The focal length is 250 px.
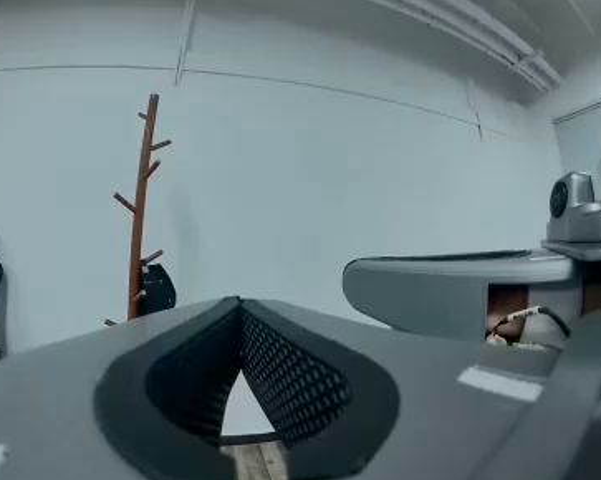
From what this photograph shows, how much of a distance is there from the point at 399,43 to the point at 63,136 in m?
2.52

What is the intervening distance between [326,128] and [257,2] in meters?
1.04

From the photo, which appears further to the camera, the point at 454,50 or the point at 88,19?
the point at 454,50

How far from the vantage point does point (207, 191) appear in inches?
44.94

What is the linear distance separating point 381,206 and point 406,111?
2.503ft

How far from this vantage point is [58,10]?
2.152 ft

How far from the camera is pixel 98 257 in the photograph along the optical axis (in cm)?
94.8

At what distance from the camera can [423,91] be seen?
1.74 metres

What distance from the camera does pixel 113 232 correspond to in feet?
3.18

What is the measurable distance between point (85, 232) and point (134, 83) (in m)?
0.83

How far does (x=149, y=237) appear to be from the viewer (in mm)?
1043

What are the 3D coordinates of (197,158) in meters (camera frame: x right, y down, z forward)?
(-0.502, -0.397, 1.111)

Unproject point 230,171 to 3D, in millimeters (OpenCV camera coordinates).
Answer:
(-343, -340, 1181)

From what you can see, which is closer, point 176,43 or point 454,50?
point 176,43

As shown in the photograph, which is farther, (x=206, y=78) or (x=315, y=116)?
(x=315, y=116)

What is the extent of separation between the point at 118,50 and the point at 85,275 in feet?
4.14

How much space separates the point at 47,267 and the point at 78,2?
1696 mm

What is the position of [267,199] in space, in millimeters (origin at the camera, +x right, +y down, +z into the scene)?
(-166, -205, 1262)

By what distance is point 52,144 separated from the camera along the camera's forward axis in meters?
0.80

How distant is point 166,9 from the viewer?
3.151 feet

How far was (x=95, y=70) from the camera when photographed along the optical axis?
842 mm
